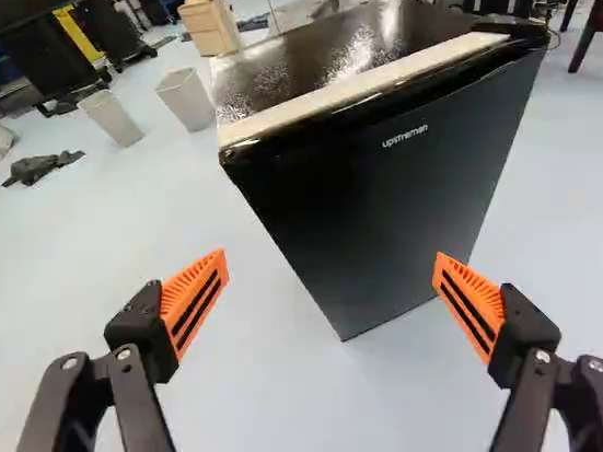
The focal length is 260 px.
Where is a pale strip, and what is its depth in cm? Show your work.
Position in the image: (331, 96)
Opposite edges: (218, 138), (501, 33)
Apparent size = √((501 − 218)² + (138 − 33)²) = 302 px
Physical size ≈ 42.3 cm
Depth = focal length × physical size ÷ apparent size = 260 × 42.3 ÷ 302 = 36.4 cm
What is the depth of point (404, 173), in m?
0.414
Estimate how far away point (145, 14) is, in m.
5.379
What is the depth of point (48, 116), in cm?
315.6
